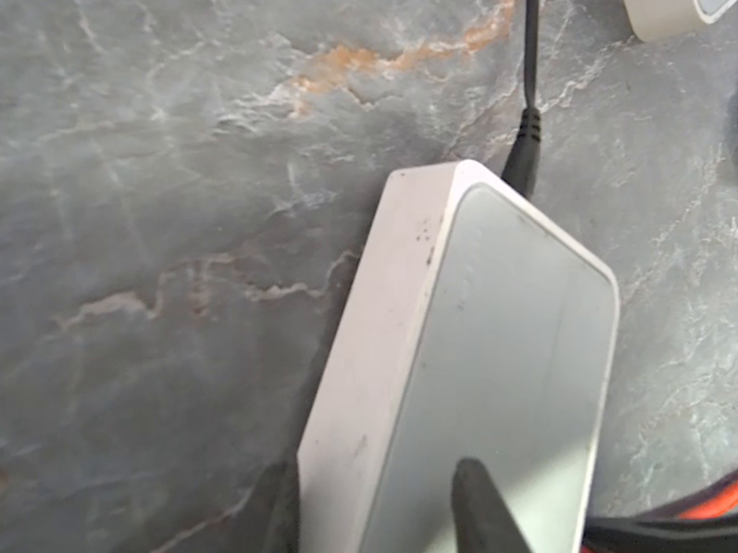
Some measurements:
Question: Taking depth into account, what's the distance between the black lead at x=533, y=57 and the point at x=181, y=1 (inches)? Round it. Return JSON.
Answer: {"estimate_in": 4}

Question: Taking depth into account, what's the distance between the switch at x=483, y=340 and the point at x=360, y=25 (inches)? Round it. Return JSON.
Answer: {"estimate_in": 3}

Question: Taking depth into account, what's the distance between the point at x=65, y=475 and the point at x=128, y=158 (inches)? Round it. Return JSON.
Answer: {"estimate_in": 2}

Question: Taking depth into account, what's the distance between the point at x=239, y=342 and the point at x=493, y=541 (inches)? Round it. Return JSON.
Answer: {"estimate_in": 2}

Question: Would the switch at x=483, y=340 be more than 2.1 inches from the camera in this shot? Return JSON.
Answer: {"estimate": true}

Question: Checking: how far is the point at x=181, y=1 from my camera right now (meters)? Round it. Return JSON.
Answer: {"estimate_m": 0.09}

